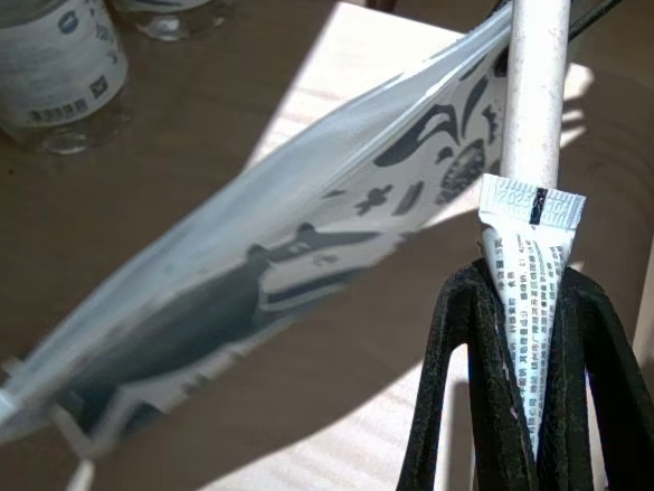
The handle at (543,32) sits 4.7 in from the camera.
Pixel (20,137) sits 15.2 in from the camera.
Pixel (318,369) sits 12.6 in from the camera.
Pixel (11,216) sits 14.9 in from the camera.
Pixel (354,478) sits 11.6 in from the camera.
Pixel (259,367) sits 12.7 in from the camera.
